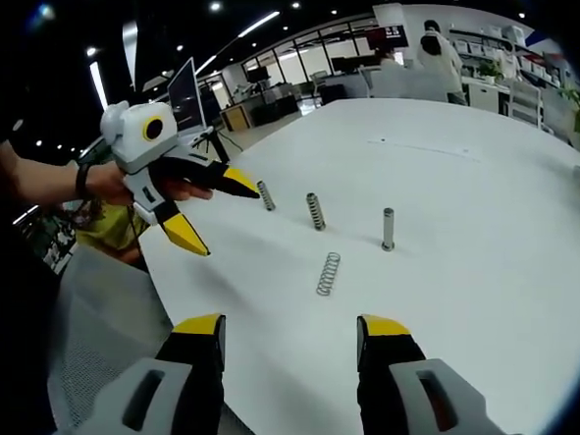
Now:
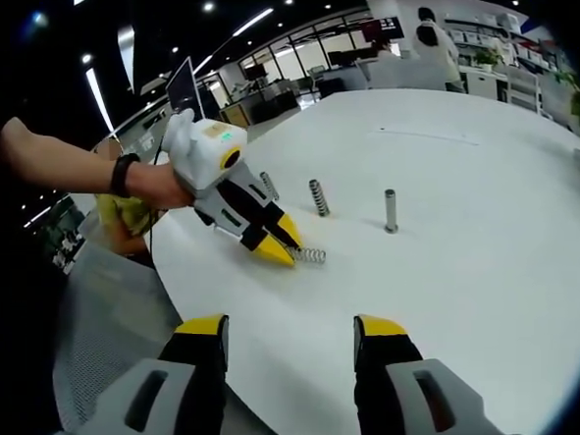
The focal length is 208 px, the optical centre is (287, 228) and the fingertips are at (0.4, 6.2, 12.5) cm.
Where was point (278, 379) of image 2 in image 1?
[273, 383]
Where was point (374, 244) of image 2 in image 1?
[370, 261]
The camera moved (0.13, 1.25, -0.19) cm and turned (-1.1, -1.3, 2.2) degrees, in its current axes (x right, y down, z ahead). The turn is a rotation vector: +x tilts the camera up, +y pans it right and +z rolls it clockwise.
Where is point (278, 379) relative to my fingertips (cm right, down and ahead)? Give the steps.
Match in image 1: (273, 383)
Lens distortion: too large to triangulate
Depth by eye ≈ 16.2 cm
Right of the camera ≈ -0.9 cm
Down from the camera ≈ 14.5 cm
From the fingertips = (right, down, depth) − fingertips = (-0.9, 14.5, 16.2) − (0.4, 6.2, 12.5) = (-1.3, 8.3, 3.7) cm
Between the fingers? no
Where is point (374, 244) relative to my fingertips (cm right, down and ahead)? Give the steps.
Match in image 1: (370, 261)
Lens distortion: too large to triangulate
Depth by eye ≈ 23.5 cm
Right of the camera ≈ 10.4 cm
Down from the camera ≈ 1.9 cm
From the fingertips = (right, down, depth) − fingertips = (10.4, 1.9, 23.5) − (0.4, 6.2, 12.5) = (10.0, -4.3, 11.0) cm
Between the fingers? no
